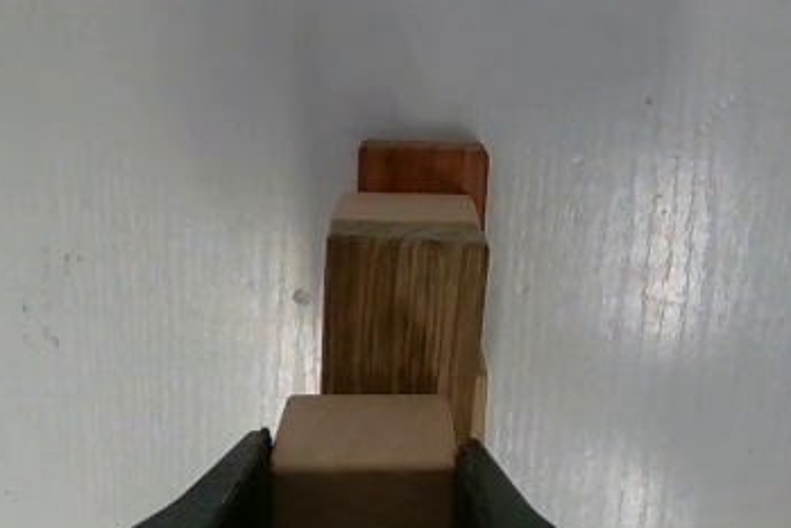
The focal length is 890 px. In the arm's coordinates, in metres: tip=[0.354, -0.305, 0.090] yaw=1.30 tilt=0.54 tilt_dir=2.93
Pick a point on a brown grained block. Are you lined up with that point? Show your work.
Brown grained block: pixel (361, 463)
Where the gripper would land: (365, 450)
Gap right in the picture ≈ 0.001 m
Gap up in the picture ≈ 0.003 m
Picture right, in the arm's axes = (cos(yaw), sin(yaw)) = (cos(1.30), sin(1.30)) = (0.267, 0.964)
Picture up, in the arm's axes = (-sin(yaw), cos(yaw)) = (-0.964, 0.267)
Move = gap right × picture right + gap up × picture up = 0.001 × (0.267, 0.964) + 0.003 × (-0.964, 0.267) = (-0.003, 0.002) m
Goal = tip + move = (0.354, -0.305) + (-0.003, 0.002) = (0.351, -0.303) m
Length of the move = √((-0.003)² + 0.002²) = 0.004 m
Lined up (within 0.02 m)? 0.004 < 0.02, so yes
